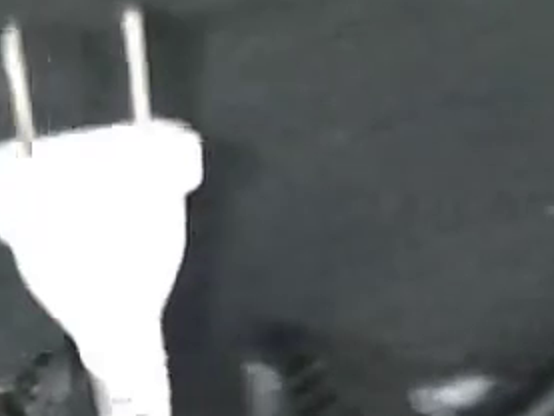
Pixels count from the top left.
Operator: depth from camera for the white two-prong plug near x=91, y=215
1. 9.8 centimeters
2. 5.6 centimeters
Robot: 1. 9.8 centimeters
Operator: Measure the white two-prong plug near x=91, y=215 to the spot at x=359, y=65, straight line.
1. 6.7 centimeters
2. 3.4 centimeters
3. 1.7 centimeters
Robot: 2. 3.4 centimeters
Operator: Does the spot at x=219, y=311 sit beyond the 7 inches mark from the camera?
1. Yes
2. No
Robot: 2. No
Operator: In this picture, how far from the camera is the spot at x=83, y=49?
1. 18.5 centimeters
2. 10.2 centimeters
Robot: 2. 10.2 centimeters
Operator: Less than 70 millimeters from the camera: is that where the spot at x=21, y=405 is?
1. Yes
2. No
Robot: 2. No
